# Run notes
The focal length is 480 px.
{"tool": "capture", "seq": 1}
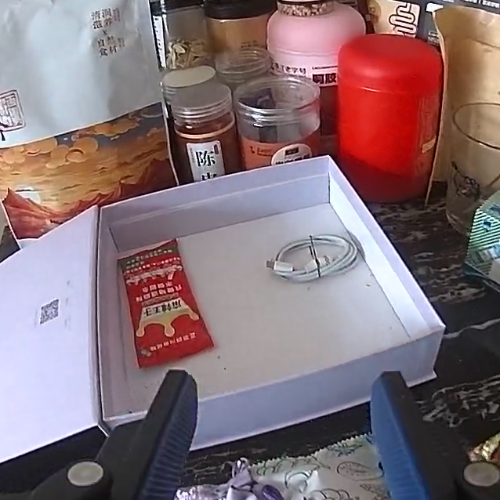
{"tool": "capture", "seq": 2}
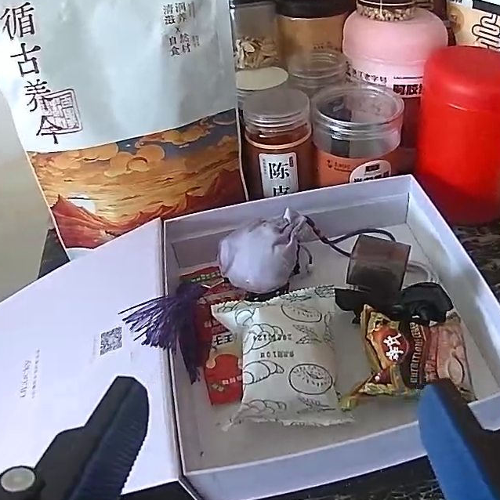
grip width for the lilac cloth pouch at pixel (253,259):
0.066 m
